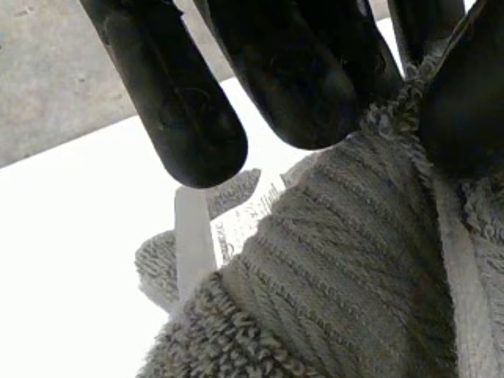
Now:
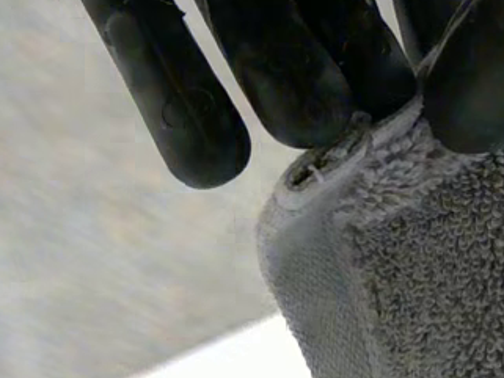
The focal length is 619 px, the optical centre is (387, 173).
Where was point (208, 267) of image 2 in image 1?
out of view
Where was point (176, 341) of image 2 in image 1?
out of view
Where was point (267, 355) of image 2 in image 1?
[34, 188]
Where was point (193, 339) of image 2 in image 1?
out of view
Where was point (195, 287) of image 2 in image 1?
out of view
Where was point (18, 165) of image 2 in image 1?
out of view
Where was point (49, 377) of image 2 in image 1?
out of view
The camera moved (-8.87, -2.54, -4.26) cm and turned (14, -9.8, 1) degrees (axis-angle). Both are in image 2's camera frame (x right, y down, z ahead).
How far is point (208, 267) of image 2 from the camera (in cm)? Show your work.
Same point in image 1: out of view, so can't triangulate
Depth ≈ 63.2 cm
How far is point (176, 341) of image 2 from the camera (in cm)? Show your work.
Same point in image 1: out of view, so can't triangulate
Depth ≈ 62.3 cm
